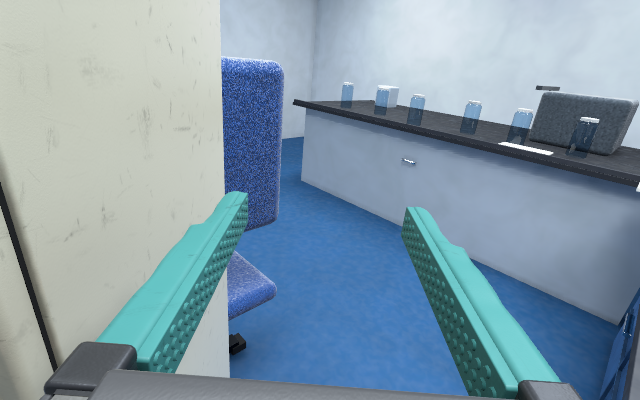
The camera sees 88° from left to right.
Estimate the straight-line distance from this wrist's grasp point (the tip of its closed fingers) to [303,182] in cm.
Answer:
352.1

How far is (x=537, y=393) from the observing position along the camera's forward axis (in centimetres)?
7.1

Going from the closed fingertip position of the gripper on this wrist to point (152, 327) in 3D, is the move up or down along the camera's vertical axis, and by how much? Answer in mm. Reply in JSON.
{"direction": "down", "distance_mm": 24}

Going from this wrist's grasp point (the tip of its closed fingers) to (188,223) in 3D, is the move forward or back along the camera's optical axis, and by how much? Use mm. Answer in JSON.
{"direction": "forward", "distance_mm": 84}

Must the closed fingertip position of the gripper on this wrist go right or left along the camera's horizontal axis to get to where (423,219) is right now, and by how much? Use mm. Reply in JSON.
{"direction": "right", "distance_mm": 44}

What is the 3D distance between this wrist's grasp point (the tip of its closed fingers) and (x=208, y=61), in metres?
0.18

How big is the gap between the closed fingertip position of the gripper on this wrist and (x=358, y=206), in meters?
3.04

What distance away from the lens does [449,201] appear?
2506 millimetres

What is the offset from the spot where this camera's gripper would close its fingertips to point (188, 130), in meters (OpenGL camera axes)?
(-0.097, 0.057, -0.068)

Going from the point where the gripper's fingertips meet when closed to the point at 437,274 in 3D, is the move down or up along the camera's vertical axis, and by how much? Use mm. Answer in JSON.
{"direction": "down", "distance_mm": 19}

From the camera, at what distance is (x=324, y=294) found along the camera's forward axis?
1.95m

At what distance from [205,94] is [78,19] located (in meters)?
0.14

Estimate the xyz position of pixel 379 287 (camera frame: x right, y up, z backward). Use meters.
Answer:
(0.372, -0.547, -2.060)

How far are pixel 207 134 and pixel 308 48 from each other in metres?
5.52

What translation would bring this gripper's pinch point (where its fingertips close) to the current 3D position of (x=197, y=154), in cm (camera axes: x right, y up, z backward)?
(-9.9, 4.3, -9.0)

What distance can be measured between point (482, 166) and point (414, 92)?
2.30 m

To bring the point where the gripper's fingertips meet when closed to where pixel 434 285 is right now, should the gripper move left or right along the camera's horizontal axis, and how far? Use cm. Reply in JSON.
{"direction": "right", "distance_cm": 3.9}

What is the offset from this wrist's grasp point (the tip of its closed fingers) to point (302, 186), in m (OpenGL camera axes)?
(-0.192, 0.153, -3.393)

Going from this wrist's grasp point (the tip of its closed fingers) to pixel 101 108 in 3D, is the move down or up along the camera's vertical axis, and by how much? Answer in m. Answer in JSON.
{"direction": "up", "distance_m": 0.047}

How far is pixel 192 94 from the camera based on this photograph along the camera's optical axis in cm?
23.8
